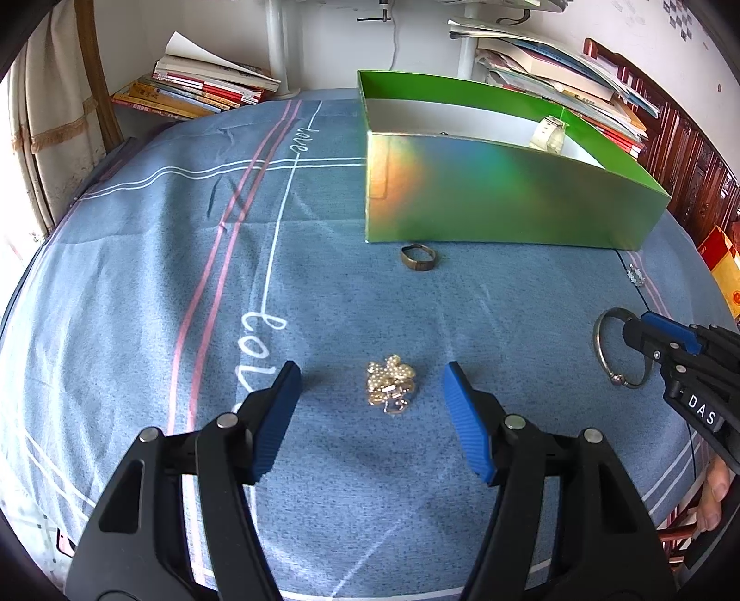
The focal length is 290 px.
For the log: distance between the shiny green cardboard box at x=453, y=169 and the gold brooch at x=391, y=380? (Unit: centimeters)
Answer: 11 centimeters
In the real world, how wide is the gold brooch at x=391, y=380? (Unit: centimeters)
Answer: 2 centimeters
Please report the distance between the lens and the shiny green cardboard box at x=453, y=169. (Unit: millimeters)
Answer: 132 millimeters
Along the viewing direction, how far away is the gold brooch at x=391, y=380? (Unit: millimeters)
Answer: 117 millimeters
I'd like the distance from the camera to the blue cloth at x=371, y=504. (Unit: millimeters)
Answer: 91 millimeters
